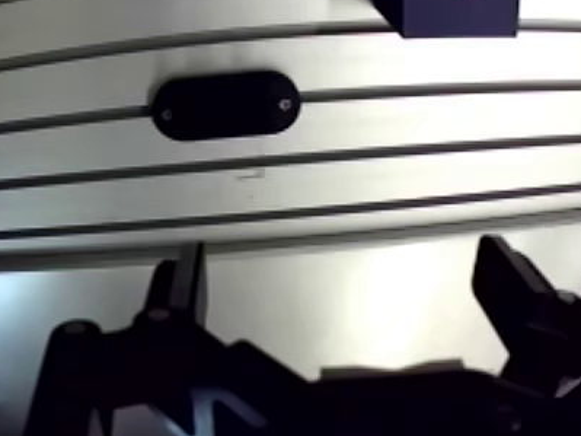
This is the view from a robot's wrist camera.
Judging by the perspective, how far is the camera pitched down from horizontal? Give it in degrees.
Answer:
56°.
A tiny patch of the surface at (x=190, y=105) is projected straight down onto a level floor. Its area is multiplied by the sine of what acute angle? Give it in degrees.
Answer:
75°.
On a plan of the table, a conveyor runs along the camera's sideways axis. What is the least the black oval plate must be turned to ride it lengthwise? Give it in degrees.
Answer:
2°.
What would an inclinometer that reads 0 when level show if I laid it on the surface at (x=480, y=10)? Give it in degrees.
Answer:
2°.
